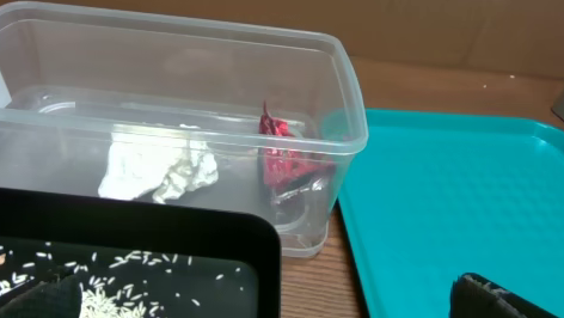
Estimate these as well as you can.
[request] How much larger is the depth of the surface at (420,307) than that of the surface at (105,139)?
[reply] The surface at (420,307) sits 4.1 cm further back.
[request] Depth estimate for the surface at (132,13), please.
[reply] Approximately 36.2 cm.
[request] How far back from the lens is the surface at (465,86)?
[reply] About 57.3 cm.
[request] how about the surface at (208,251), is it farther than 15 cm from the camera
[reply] Yep
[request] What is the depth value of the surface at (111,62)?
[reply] The camera is 38.4 cm from the surface at (111,62).
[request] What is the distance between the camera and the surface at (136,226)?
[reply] About 26.5 cm from the camera.
